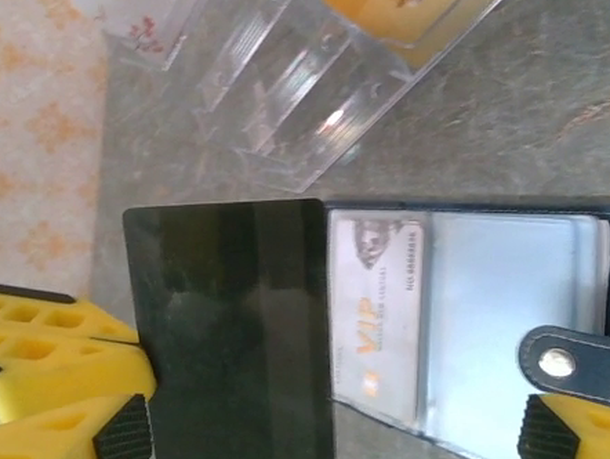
What's the camera's distance to the point at <238, 338>, in cm?
15.3 cm or so.
Does the point at <318, 111> sit beyond the 40 cm mark from the camera? Return a boolean.
false
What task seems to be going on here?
The gripper seems to be handling an open card holder.
I need to know which is nearer the camera, the point at <398, 441> or the card holder at <514, 303>.
The nearer one is the card holder at <514, 303>.
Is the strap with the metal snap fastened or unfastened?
The holder is lying open, so the strap looks unfastened.
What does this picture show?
A yellow gripper is over a grey surface with a dark flat panel, clear sleeves holding a pale printed card, a strap with a metal snap, and a clear plastic stand.
